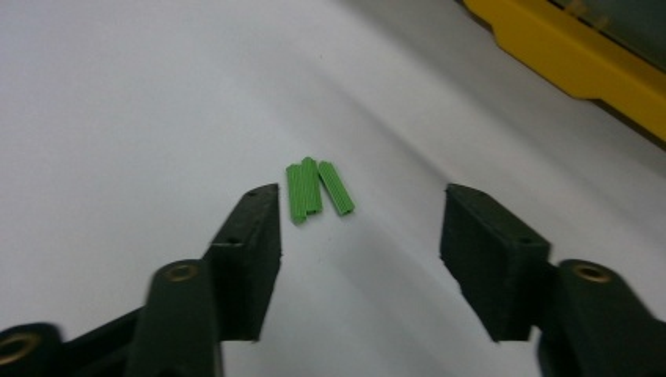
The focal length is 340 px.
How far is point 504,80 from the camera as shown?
17.8 cm

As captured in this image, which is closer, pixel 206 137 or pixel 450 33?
pixel 206 137

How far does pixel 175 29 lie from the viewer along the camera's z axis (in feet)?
0.596

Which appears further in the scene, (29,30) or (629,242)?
(29,30)

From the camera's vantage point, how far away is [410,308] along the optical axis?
130mm

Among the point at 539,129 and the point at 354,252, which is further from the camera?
the point at 539,129

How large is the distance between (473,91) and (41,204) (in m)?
0.203

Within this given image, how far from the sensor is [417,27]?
0.626 feet

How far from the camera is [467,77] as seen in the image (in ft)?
0.582

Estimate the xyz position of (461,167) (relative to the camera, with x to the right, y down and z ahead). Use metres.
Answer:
(0.059, -0.010, 0.156)

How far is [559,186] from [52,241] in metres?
0.216

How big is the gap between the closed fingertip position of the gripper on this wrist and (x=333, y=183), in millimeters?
37

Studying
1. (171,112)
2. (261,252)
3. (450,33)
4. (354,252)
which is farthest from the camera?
(450,33)

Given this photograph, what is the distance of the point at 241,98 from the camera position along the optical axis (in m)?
0.165

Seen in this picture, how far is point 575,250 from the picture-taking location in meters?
0.142

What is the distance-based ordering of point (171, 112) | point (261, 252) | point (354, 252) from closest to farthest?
point (261, 252) → point (354, 252) → point (171, 112)

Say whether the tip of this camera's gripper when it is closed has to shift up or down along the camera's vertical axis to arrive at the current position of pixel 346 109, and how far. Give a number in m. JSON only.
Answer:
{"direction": "up", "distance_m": 0.045}

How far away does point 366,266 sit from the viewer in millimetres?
136

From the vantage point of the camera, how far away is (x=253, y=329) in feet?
0.233

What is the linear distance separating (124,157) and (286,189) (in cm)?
7.3

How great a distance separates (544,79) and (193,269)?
0.194 meters

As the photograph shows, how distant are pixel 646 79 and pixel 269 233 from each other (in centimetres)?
17.7

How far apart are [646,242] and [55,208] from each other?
248 millimetres

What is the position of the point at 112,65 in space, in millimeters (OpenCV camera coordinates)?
(-110, -62, 170)

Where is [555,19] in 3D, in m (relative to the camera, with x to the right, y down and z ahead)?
(0.107, -0.081, 0.162)

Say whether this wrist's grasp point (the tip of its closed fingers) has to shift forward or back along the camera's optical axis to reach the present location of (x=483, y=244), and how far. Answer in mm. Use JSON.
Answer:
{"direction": "back", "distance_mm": 34}

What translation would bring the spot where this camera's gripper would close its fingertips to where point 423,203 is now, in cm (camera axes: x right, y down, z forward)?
(3.0, 0.0, 3.5)
